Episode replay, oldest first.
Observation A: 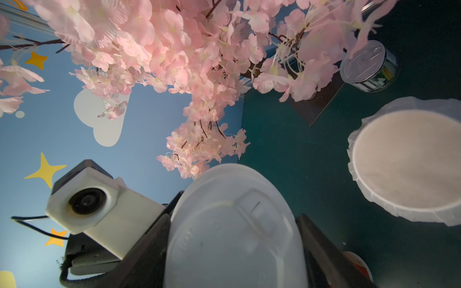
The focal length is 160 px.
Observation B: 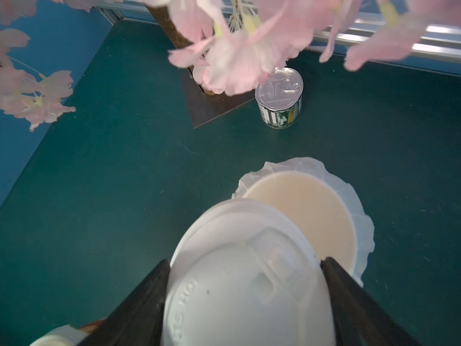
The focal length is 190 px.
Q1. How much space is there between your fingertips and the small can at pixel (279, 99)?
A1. 26.8cm

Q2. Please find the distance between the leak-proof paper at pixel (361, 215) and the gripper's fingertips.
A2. 10.1cm

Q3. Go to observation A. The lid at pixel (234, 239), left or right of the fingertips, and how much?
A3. right 0.2cm

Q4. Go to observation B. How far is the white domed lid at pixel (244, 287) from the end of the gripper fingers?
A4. 2.6cm

